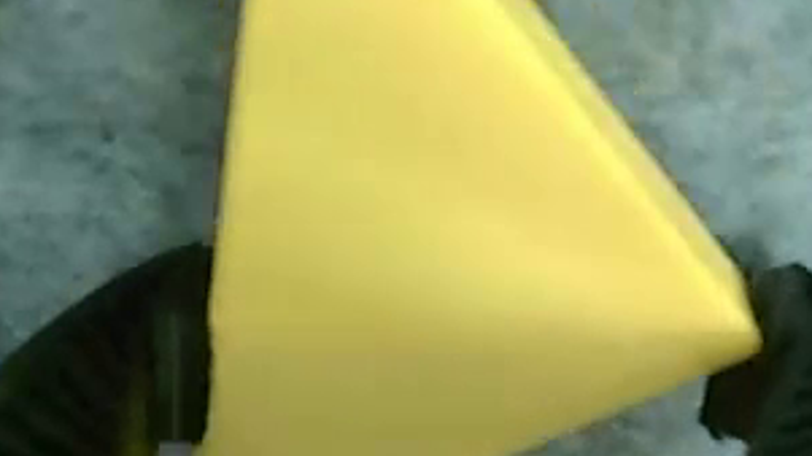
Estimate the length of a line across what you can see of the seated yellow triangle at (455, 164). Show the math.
True size ≈ 3.7 cm
Endpoints: (227, 142), (670, 185)
Size in the image = sqrt((670 - 227)^2 + (185 - 142)^2) = 445 px
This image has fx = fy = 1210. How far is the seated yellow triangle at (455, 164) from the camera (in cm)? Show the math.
Depth = focal length * true size / size in the image = 1210 * 3.7 / 445 = 10.1 cm
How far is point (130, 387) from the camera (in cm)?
10.0
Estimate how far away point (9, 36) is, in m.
0.109
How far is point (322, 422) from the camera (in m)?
0.114
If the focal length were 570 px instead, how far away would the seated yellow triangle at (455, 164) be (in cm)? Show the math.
Depth = focal length * true size / size in the image = 570 * 3.7 / 445 = 4.7 cm
